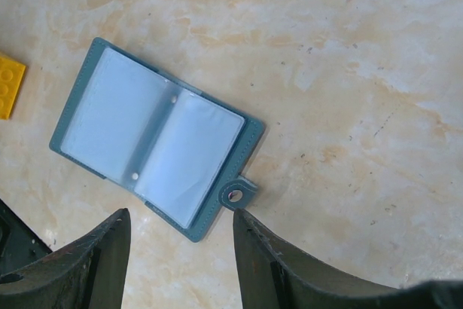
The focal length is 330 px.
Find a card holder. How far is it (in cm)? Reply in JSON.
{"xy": [147, 132], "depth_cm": 26.4}
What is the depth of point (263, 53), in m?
0.239
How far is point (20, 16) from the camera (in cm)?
36.0
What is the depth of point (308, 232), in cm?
22.1
